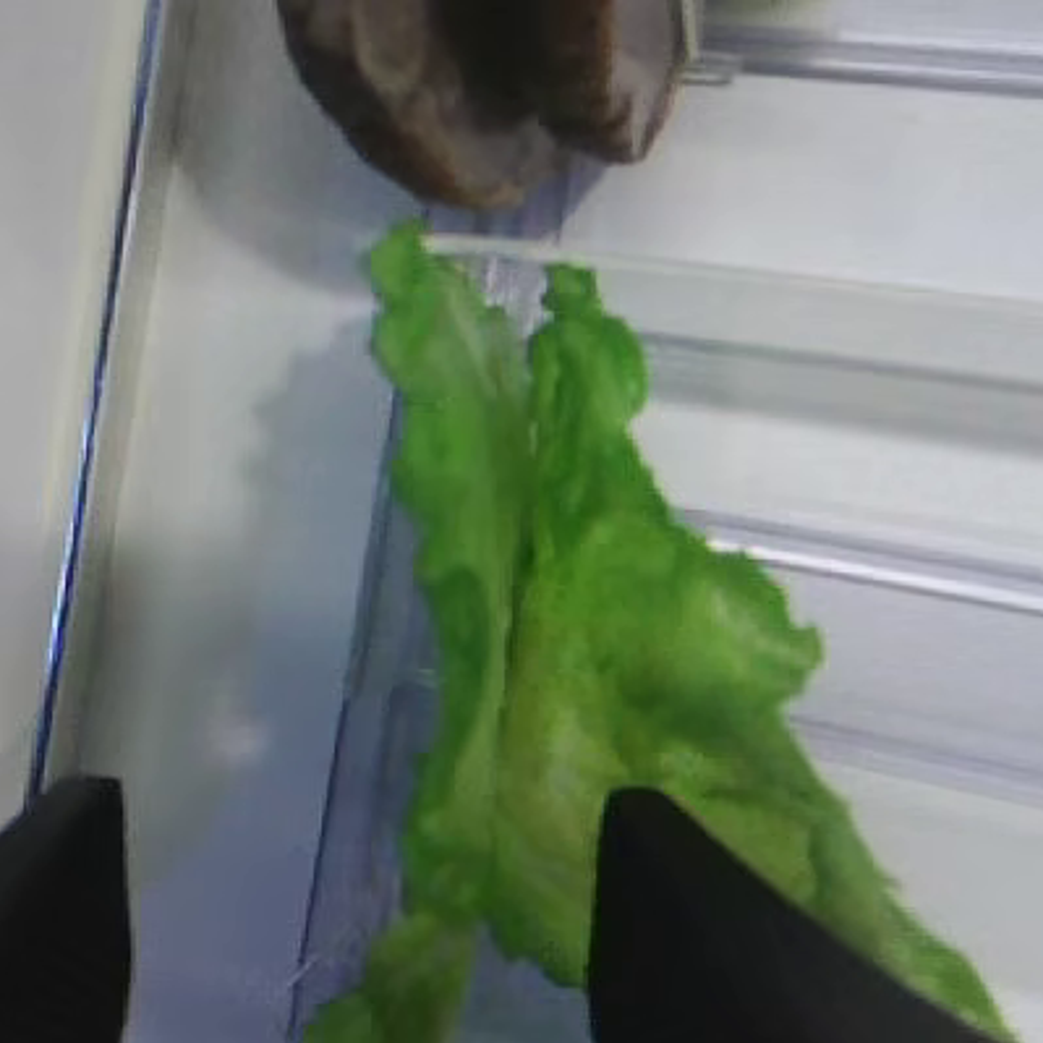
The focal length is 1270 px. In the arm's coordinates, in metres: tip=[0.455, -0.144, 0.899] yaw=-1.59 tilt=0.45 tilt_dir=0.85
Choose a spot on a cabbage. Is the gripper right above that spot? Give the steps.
Cabbage: at (683, 680)
Spot straight below the gripper: (567, 694)
Gap right in the image ~ 0.028 m
Gap up in the image ~ 0.018 m
Image right, in the arm's axes = (cos(yaw), sin(yaw)) = (cos(-1.59), sin(-1.59)) = (-0.019, -1.000)
Image up, in the arm's axes = (-sin(yaw), cos(yaw)) = (1.000, -0.019)
Move = gap right * image right + gap up * image up = 0.028 * (-0.019, -1.000) + 0.018 * (1.000, -0.019) = (0.017, -0.028) m
Target = tip + move = (0.455, -0.144) + (0.017, -0.028) = (0.472, -0.172) m
Distance to move = sqrt(0.017**2 + (-0.028)**2) = 0.033 m
Lined up (within 0.02 m)? 0.033 >= 0.02, so no
